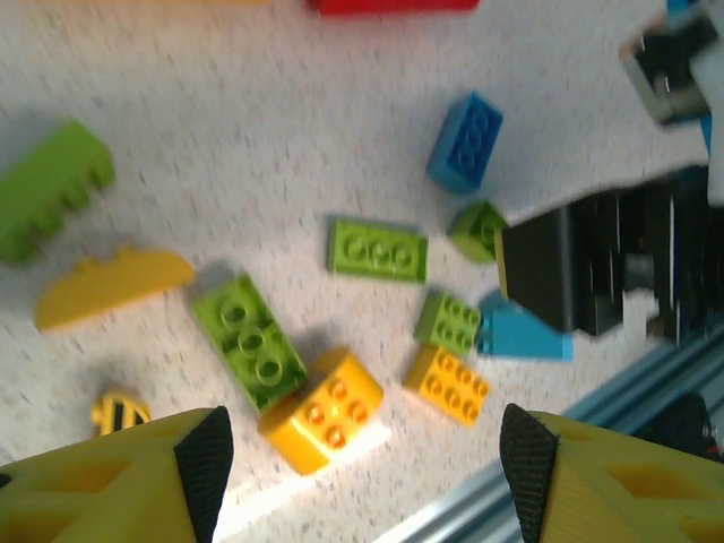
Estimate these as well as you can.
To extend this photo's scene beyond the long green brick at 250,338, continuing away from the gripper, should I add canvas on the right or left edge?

Left.

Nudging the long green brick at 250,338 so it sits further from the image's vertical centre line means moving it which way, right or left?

Left.

